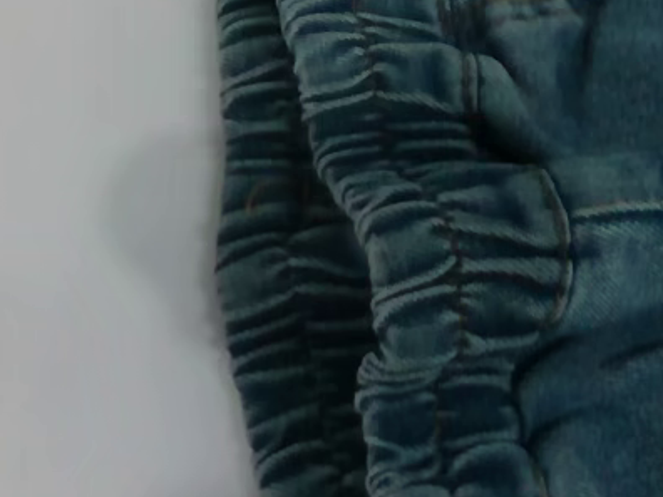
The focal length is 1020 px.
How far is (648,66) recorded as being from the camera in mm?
323

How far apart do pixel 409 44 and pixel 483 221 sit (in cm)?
6.0

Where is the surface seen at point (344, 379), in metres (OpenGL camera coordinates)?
(0.003, -0.036, -0.286)

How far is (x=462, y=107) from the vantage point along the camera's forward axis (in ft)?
0.98

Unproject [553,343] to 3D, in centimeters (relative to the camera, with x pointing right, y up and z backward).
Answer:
(6.1, -2.6, -28.9)

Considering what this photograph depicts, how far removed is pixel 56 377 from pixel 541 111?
0.16 meters

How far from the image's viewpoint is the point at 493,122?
30.0 centimetres

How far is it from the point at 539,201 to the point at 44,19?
163mm

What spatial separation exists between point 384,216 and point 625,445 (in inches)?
3.59

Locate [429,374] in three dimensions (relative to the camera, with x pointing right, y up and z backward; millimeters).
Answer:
(26, -33, -273)

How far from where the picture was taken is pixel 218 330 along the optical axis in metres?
0.29

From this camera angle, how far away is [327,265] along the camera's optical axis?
29.3 centimetres

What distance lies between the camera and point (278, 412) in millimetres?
281

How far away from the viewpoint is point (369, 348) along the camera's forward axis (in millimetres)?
288

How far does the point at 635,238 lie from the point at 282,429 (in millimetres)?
112

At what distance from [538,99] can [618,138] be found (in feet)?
0.09

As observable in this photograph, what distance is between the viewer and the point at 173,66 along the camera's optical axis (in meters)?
0.32

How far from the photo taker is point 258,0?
1.040 feet
